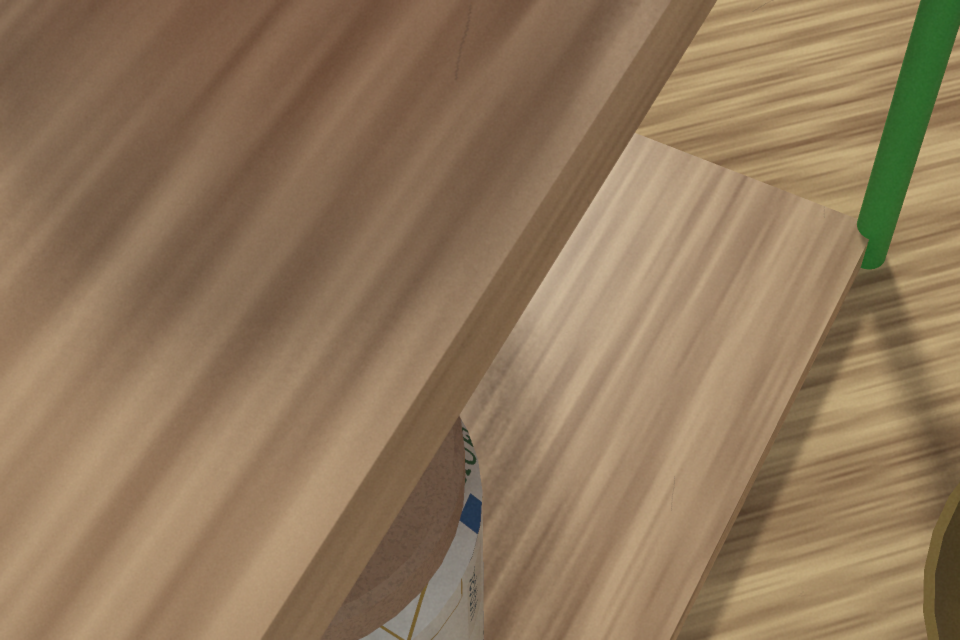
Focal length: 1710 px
### Which has the larger distance to the camera, the surface at (x=742, y=32) or the surface at (x=392, y=241)? Answer in a sentence.
The surface at (x=742, y=32) sits farther back.

### Given the surface at (x=189, y=323) and the surface at (x=582, y=613), return the one closer to the camera. Answer in a sentence.
The surface at (x=189, y=323) is closer to the camera.

### How far does the camera sit from the surface at (x=390, y=8)? (in centimetres) Roughly is fine. Tell me briefly.
19 centimetres.

